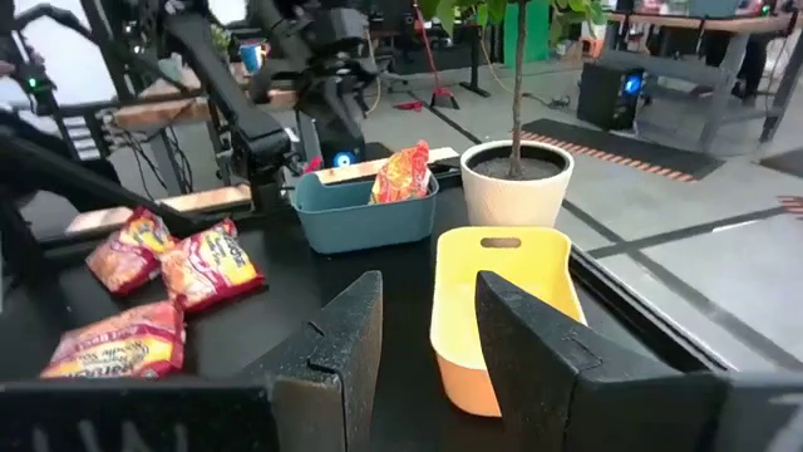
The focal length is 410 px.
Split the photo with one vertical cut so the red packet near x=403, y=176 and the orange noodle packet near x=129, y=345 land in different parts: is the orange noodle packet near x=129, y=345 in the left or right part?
left
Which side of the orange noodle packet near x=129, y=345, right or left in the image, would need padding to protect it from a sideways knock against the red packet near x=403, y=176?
right
